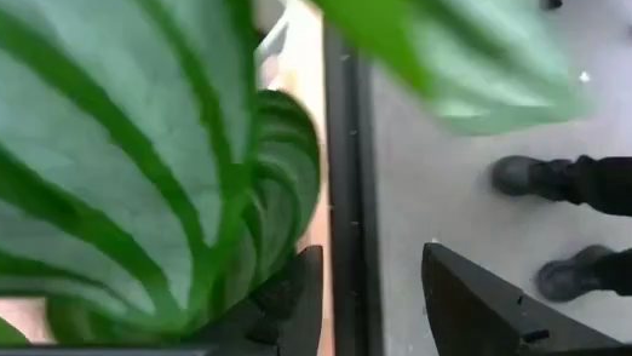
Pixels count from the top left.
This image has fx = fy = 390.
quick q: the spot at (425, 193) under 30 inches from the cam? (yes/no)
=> no
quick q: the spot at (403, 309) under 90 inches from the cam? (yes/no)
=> yes
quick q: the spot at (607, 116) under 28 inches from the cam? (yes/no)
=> no
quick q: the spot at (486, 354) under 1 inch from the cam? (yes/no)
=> no
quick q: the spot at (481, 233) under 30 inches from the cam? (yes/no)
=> no
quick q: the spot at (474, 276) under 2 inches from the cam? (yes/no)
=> no
